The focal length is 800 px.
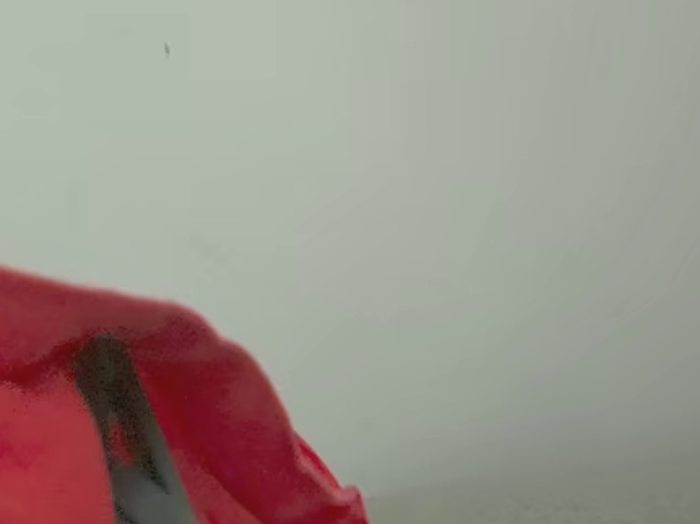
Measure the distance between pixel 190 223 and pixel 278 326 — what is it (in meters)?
0.119

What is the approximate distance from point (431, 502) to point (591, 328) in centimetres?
33.8

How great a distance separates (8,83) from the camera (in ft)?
1.868

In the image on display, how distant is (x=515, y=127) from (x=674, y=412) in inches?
12.23

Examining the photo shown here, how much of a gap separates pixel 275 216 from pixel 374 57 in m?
0.141

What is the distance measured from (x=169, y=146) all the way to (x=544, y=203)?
30.8 centimetres

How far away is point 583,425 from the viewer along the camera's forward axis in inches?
31.33

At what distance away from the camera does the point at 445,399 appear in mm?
750

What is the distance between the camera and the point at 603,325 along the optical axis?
0.769m

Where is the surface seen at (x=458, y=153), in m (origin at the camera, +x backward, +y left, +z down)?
(-0.690, -0.080, -0.085)

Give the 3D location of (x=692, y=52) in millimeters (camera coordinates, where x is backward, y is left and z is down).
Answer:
(-718, -250, -158)

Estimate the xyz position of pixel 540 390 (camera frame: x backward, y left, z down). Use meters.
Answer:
(-0.772, -0.158, 0.114)

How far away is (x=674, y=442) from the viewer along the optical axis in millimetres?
820

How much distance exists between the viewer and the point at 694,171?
749mm

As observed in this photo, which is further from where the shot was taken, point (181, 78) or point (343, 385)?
point (343, 385)

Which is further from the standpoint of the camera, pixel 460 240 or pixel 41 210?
pixel 460 240

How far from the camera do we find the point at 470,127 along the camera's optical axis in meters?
0.686

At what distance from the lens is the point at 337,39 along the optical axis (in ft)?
2.091

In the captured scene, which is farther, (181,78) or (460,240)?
(460,240)

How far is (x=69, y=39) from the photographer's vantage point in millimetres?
576

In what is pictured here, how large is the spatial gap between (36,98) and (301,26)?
20.8 cm
